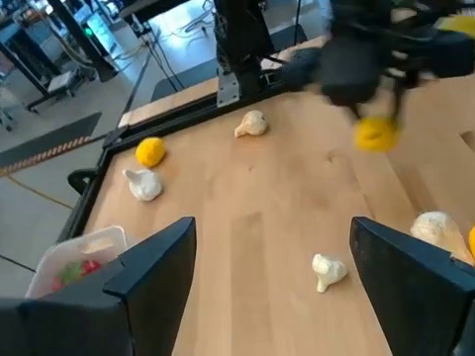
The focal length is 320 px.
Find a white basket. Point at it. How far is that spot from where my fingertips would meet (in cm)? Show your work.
Where the fingertips would meet: pixel (274, 237), depth ≈ 11.0 cm
White basket: pixel (100, 245), depth ≈ 45.9 cm
Forward = object depth - fingertip depth = 45.9 - 11.0 = 34.9 cm
Right of the fingertips ≈ -21.8 cm
Down from the fingertips ≈ 7.4 cm
Distance = sqrt(forward^2 + right^2 + down^2) = sqrt(34.9^2 + (-21.8)^2 + 7.4^2) = 41.8 cm
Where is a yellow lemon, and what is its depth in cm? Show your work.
Position in the image: (150, 149)
Edge pixels: (136, 152), (164, 152)
Apparent size = 164 - 136 = 28 px
Actual size ≈ 5.5 cm
Depth = focal length * actual size / apparent size = 320 * 5.5 / 28 = 62.9 cm
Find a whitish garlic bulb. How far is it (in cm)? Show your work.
Position in the image: (254, 125)
Edge pixels: (249, 111), (251, 135)
Apparent size = sqrt((251 - 249)^2 + (135 - 111)^2) = 24 px
Actual size ≈ 4.2 cm
Depth = focal length * actual size / apparent size = 320 * 4.2 / 24 = 56.0 cm
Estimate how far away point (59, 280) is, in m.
0.430
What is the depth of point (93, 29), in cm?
427.7
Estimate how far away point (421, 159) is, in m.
0.417
